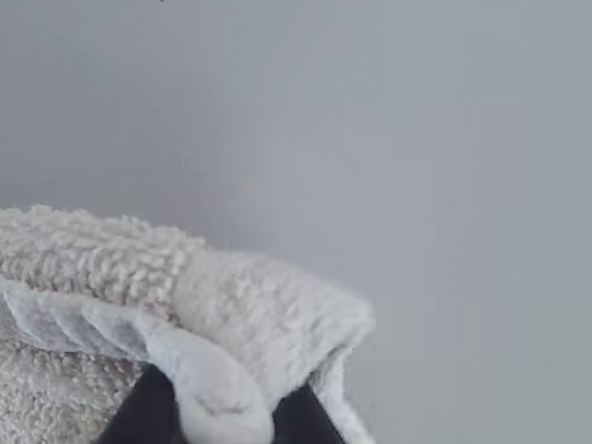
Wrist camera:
What distance separates the spot at column 201, row 39 from the camera? (Unit: cm)
=> 12
Report the depth value at the spot at column 291, row 219. (Unit: cm)
=> 13
What's the z-distance of the spot at column 84, row 117 from the camera? (Unit: cm)
=> 13
